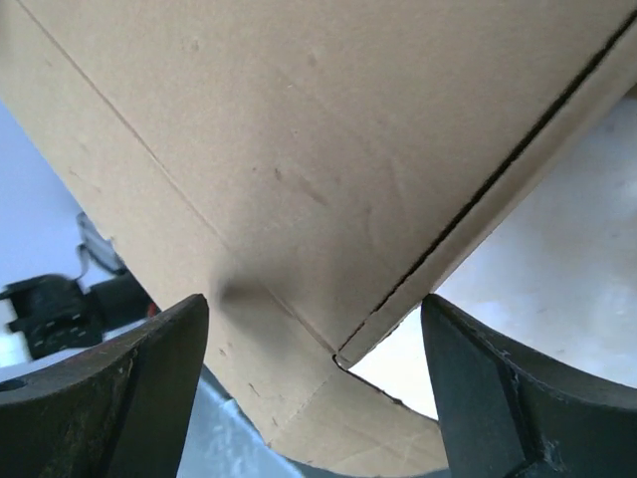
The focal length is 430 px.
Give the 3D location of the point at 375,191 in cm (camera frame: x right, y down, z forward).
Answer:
(1.5, -1.2, 11.2)

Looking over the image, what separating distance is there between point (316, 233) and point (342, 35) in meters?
0.05

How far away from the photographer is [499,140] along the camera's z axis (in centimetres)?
9.3

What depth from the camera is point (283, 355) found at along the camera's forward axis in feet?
0.49

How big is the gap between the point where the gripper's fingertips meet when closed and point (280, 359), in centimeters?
2.5

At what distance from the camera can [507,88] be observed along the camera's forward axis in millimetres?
90

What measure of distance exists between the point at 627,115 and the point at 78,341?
1.754 feet

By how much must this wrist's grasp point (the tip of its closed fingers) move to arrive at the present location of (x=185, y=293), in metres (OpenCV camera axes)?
(-0.053, 0.001, 0.027)

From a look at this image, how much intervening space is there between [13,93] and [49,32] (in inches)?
2.28

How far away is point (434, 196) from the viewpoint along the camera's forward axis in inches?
4.10

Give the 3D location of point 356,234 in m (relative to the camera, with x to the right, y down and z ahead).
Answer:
(0.011, -0.001, 0.119)

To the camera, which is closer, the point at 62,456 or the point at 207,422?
the point at 62,456

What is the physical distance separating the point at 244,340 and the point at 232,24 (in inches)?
4.18

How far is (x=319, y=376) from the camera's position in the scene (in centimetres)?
14.4

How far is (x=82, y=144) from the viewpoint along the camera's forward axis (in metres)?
0.19

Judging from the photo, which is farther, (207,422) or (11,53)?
(207,422)

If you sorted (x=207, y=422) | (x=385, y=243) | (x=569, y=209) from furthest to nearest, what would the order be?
(x=207, y=422), (x=569, y=209), (x=385, y=243)

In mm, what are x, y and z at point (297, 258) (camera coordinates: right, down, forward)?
(-7, 6, 133)

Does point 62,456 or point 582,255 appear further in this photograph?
point 582,255

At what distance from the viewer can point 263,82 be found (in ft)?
0.41

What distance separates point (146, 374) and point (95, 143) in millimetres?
128

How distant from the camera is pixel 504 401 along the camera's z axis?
0.267 ft

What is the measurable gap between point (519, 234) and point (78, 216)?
2.601 feet

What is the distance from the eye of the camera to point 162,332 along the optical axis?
10.4 centimetres

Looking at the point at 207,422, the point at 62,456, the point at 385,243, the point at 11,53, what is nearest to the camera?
the point at 62,456

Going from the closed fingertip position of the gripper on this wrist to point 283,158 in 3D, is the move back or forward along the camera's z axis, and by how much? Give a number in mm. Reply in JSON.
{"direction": "back", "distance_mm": 23}

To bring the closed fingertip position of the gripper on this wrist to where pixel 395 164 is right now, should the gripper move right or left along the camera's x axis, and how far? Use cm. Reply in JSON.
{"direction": "right", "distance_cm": 2.1}
